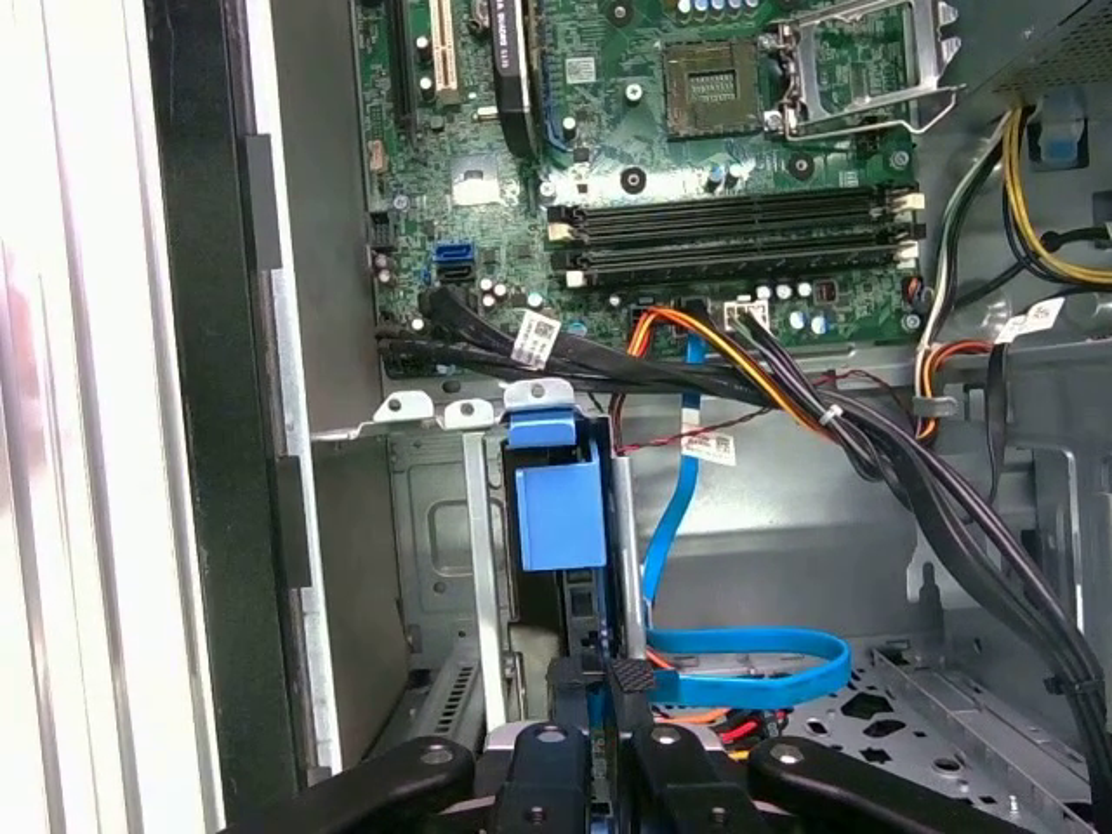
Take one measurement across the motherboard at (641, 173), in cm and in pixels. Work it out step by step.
Actual size ~ 24.6 cm
Opposite edges: (367, 173), (914, 173)
Size in the image = 914 - 367 = 547 px
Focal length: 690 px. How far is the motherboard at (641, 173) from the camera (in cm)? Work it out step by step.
Distance from the camera = focal length * actual size / size in the image = 690 * 24.6 / 547 = 31.0 cm
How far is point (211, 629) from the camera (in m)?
0.160
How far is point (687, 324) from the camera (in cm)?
27.2
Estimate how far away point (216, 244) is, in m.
0.157
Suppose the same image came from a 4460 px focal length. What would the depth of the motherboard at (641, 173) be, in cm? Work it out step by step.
Distance from the camera = focal length * actual size / size in the image = 4460 * 24.6 / 547 = 200.6 cm
